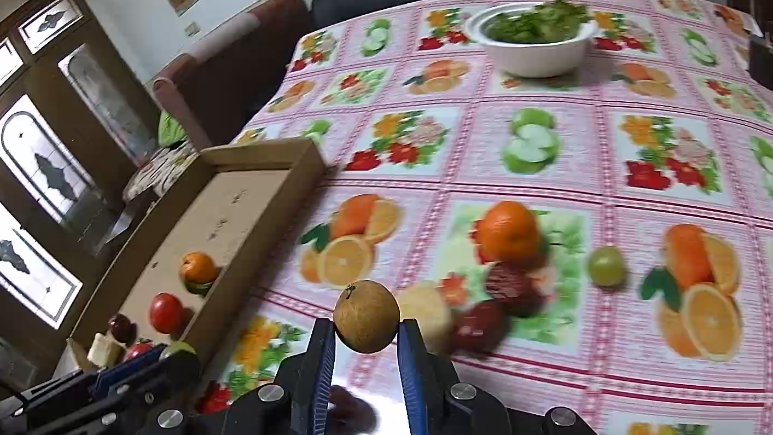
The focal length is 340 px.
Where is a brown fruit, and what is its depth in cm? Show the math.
Position in the image: (365, 313)
Edge pixels: (357, 351), (375, 281)
Span in the image = sqrt((375 - 357)^2 + (351 - 281)^2) = 72 px
Actual span ≈ 2.7 cm
Distance = focal length * actual span / span in the image = 340 * 2.7 / 72 = 12.8 cm
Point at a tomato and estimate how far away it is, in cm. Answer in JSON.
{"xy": [167, 311], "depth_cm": 24.1}
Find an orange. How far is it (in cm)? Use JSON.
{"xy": [507, 234], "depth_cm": 16.8}
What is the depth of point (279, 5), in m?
1.445
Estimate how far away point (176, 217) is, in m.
0.385
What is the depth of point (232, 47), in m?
1.266
